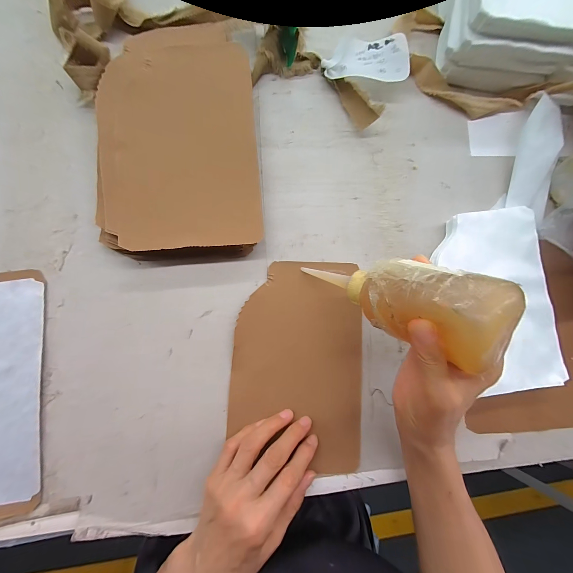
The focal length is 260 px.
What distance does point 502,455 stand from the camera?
0.915 ft

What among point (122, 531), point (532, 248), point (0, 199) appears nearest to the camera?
point (122, 531)

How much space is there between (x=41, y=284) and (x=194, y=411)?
0.20 metres

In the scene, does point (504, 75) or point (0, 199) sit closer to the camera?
point (0, 199)

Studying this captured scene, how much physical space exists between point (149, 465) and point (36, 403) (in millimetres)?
119

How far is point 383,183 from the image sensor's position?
313 mm

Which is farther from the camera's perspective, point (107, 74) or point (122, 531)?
point (107, 74)

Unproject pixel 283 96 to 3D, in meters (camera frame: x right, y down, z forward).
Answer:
(-0.003, -0.227, 0.309)

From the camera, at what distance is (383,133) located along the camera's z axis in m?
0.32

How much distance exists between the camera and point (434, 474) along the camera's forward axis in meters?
0.22

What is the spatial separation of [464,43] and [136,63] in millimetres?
356

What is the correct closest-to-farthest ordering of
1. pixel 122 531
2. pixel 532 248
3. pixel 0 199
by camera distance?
pixel 122 531 < pixel 0 199 < pixel 532 248

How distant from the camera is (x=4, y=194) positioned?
264 millimetres

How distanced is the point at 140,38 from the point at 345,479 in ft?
1.69

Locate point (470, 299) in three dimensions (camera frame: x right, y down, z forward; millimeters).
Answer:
(109, 8, 153)

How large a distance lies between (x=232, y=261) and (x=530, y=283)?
13.03 inches

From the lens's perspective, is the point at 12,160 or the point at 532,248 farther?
the point at 532,248

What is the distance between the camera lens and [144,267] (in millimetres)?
274

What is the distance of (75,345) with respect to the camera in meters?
0.26

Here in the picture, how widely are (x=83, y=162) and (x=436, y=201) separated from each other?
0.41m

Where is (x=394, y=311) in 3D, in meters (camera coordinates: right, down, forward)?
(0.079, 0.018, 0.189)

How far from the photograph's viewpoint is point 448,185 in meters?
0.32

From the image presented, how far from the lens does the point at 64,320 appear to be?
258 millimetres
